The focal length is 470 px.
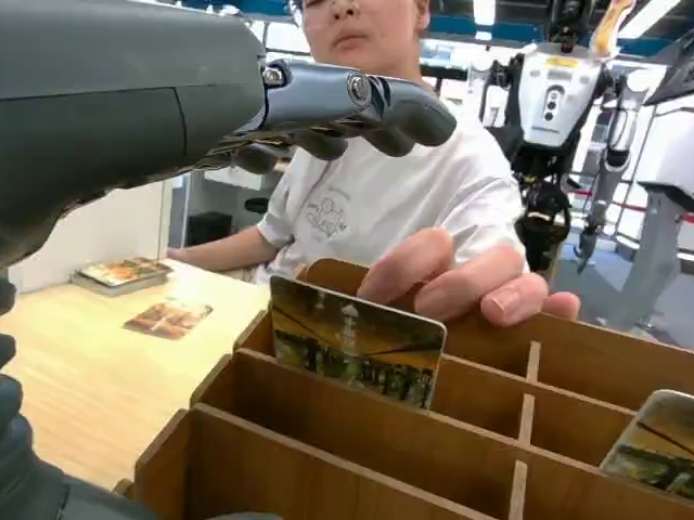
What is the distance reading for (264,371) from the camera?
15.1cm

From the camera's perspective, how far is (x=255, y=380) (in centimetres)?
15.3

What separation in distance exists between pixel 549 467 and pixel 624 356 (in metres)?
0.07

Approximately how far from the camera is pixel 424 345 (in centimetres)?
12.5

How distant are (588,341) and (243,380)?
4.78 inches

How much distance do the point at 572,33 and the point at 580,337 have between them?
2.01 m

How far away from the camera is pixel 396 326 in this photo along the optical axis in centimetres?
12.5

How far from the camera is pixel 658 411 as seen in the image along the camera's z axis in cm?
10.9

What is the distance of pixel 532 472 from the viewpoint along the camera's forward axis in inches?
4.95

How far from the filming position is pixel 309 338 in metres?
0.14

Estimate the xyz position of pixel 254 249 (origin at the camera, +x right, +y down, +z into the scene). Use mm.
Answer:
(-167, -18, 843)

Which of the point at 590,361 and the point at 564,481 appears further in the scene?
the point at 590,361

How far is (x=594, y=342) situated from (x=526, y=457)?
0.06 meters

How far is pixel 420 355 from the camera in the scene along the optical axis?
127 mm

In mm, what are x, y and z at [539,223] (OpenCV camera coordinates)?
(759, -144, 1901)
